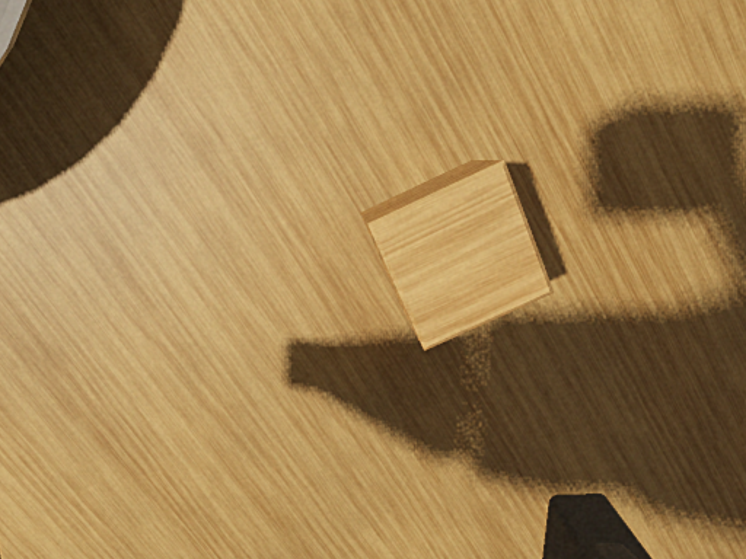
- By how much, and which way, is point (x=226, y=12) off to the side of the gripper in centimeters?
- left 2.0 cm
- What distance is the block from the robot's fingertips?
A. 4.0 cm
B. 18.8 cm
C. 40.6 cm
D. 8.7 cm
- D.
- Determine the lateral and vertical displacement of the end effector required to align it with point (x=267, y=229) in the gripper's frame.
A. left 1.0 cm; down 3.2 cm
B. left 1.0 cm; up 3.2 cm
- B.
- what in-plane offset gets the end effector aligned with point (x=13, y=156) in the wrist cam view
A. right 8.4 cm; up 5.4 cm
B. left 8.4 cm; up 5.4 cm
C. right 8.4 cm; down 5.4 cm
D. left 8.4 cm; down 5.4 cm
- B.
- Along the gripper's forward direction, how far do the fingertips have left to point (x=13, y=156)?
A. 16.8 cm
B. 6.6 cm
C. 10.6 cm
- C.
